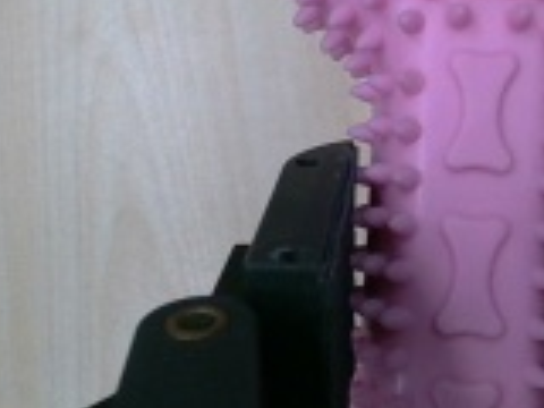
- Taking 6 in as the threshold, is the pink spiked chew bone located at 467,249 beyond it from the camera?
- no
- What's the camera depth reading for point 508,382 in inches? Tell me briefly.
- It's roughly 3.0 in from the lens.
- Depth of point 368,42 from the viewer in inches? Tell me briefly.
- Approximately 3.2 in.
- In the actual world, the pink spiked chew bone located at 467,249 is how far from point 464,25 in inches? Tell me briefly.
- Roughly 1.0 in.
